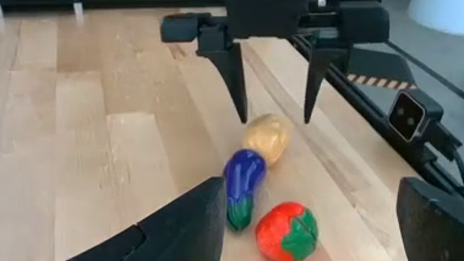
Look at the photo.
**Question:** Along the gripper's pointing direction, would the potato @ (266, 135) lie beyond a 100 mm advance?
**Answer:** Yes.

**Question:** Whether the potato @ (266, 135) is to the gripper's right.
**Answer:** No.

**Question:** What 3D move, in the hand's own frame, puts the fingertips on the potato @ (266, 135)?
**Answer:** 20 mm left; 77 mm down; 246 mm forward.

